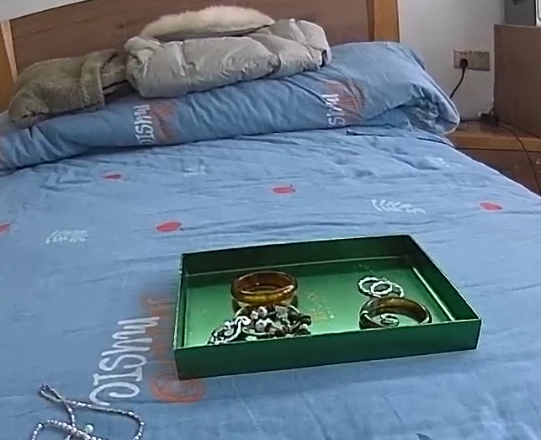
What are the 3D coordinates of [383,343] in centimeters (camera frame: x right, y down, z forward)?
(10.6, 11.1, 46.4)

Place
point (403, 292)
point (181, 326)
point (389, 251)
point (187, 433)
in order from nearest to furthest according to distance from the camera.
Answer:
point (187, 433) < point (181, 326) < point (403, 292) < point (389, 251)

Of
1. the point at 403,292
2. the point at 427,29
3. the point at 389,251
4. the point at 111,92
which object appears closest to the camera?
the point at 403,292

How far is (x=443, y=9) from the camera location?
192.8cm

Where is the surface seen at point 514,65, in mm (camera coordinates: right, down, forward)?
(968, -670, 1869)

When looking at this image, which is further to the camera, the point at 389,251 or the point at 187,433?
the point at 389,251

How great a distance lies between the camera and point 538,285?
0.599m

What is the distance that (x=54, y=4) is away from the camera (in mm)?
1760

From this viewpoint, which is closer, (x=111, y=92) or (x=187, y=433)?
(x=187, y=433)

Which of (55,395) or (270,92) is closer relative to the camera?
(55,395)

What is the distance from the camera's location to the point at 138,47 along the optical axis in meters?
1.462

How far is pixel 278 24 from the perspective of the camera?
1615 mm

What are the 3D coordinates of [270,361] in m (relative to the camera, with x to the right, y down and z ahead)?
(0.001, 0.128, 0.459)

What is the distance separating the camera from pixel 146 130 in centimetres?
142.6

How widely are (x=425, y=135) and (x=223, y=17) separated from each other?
711 millimetres

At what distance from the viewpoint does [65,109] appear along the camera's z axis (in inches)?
55.40

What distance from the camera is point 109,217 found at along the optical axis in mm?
908

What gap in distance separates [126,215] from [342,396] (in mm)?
609

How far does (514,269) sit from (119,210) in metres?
0.679

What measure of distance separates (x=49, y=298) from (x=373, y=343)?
42.2 cm

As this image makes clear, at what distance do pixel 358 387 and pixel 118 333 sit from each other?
0.267m

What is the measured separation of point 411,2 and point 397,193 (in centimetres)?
132.4

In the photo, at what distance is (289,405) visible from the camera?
0.414 metres
